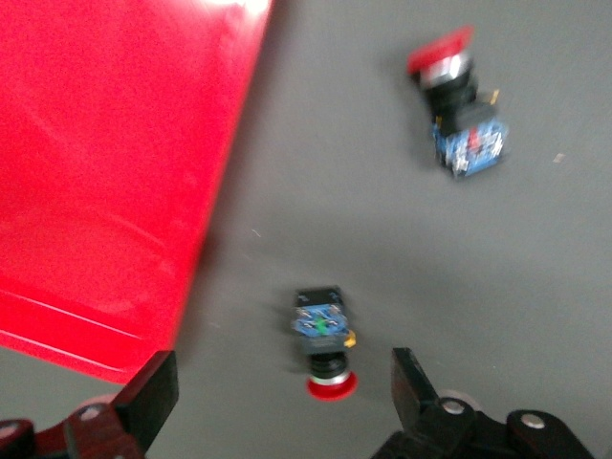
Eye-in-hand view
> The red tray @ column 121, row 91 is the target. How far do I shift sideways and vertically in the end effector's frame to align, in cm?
The alignment correction needed for the red tray @ column 121, row 91 in the tool frame is 11.1 centimetres left and 14.8 centimetres up.
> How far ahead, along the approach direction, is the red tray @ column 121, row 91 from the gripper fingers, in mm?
88 millimetres more.
